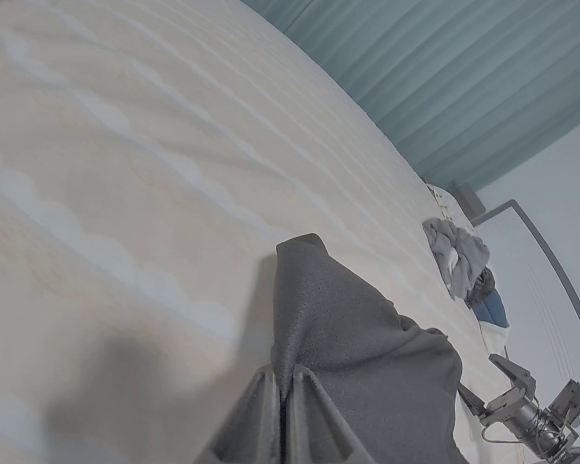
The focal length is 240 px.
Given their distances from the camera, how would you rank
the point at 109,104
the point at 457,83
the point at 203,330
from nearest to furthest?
the point at 203,330, the point at 109,104, the point at 457,83

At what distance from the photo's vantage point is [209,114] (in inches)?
7.84

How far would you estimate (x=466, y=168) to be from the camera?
1.513 metres

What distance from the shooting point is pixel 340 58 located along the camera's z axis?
1.209 meters

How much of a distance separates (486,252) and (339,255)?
0.569 meters

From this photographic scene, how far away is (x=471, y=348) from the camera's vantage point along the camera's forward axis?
44.3cm

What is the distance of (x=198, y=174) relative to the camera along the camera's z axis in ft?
0.508

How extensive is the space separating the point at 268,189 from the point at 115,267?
0.132 meters

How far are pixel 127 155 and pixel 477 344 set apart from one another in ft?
2.579

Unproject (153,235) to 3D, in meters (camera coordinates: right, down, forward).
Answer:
(-0.070, 0.001, 0.113)

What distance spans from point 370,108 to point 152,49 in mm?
1459

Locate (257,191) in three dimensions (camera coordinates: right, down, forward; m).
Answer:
(-0.025, -0.032, 0.187)

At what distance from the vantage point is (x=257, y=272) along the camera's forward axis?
14.7 cm

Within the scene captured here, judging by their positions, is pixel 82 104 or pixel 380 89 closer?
pixel 82 104

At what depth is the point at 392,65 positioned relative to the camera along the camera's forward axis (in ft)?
3.864

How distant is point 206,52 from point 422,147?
161.1 cm

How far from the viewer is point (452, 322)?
1.308 feet

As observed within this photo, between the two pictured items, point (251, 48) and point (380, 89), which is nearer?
point (251, 48)

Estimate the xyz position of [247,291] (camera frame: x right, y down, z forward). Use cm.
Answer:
(-2.4, 3.4, 13.5)

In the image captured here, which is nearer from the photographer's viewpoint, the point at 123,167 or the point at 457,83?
the point at 123,167

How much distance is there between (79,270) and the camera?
3.14 inches

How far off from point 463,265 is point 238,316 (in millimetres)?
581

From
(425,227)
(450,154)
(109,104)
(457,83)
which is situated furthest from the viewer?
(450,154)
